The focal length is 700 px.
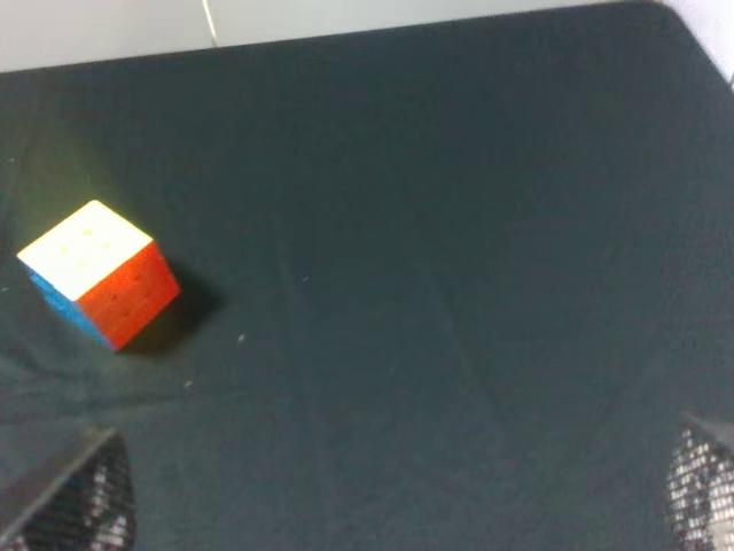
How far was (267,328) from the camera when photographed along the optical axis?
1.453 feet

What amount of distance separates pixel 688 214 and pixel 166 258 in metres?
0.363

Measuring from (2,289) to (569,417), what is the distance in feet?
1.221

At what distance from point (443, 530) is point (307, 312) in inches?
6.27

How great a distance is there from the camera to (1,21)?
2.017 ft

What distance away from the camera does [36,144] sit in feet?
1.863

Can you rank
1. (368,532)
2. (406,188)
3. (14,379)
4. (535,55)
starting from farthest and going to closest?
1. (535,55)
2. (406,188)
3. (14,379)
4. (368,532)

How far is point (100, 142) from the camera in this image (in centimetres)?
56.6

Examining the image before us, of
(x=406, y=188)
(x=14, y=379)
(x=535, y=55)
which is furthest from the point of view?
(x=535, y=55)

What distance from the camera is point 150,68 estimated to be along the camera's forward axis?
2.066ft

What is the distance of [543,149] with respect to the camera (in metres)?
0.537

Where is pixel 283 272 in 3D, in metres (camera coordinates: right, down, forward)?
(-0.058, -0.003, 0.472)

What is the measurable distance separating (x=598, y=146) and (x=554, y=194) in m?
0.065

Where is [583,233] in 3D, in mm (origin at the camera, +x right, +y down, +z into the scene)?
(147, -29, 482)

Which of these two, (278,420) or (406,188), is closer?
(278,420)

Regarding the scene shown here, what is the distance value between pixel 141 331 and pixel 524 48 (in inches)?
16.08

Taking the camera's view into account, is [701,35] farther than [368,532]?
Yes

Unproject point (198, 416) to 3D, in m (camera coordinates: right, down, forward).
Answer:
(-0.099, 0.081, 0.407)

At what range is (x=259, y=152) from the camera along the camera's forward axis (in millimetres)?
551

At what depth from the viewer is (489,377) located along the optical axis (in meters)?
0.415

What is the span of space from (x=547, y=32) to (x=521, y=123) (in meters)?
0.133

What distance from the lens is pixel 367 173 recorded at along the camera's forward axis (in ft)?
1.736

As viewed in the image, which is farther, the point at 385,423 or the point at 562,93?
the point at 562,93
